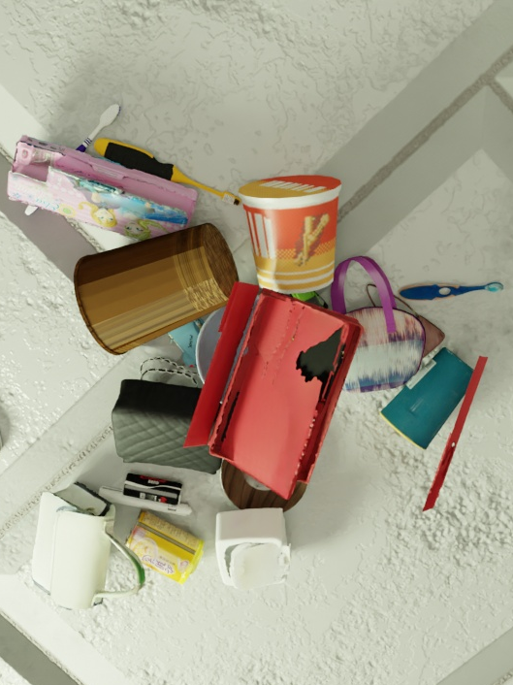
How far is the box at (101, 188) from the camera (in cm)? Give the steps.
Edges: (11, 165), (189, 221)
Actual size ≈ 23.2 cm
Apparent size = √((189 - 11)² + (221 - 165)²) = 187 px
Focal length ≈ 890 px
Depth = focal length × actual size / apparent size = 890 × 23.2 / 187 = 110.4 cm
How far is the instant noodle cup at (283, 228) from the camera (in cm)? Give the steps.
Edges: (299, 175), (299, 297)
Actual size ≈ 15.0 cm
Apparent size = 297 - 175 = 122 px
Depth = focal length × actual size / apparent size = 890 × 15.0 / 122 = 109.4 cm
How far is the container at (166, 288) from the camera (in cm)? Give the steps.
Edges: (79, 311), (236, 269)
Actual size ≈ 20.0 cm
Apparent size = √((236 - 79)² + (311 - 269)²) = 163 px
Depth = focal length × actual size / apparent size = 890 × 20.0 / 163 = 109.2 cm
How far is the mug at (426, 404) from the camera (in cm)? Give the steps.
Edges: (459, 358), (400, 434)
Actual size ≈ 12.6 cm
Apparent size = √((459 - 400)² + (434 - 358)²) = 96 px
Depth = focal length × actual size / apparent size = 890 × 12.6 / 96 = 116.8 cm
